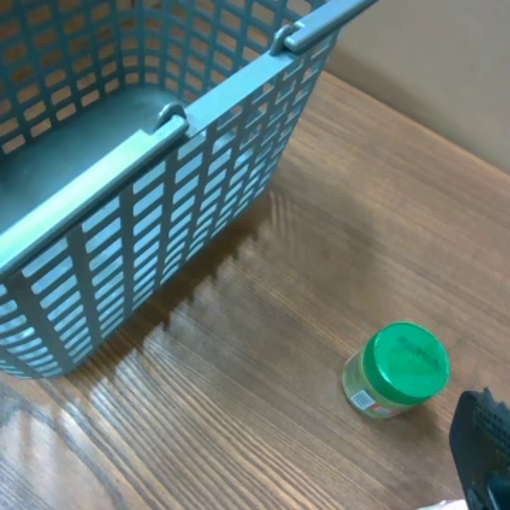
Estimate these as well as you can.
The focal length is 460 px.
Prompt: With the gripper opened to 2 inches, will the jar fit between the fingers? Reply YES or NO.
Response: NO.

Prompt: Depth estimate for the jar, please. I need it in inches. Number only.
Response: 14.7

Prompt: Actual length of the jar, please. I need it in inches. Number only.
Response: 3.8

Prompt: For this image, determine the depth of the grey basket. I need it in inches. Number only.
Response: 20.9

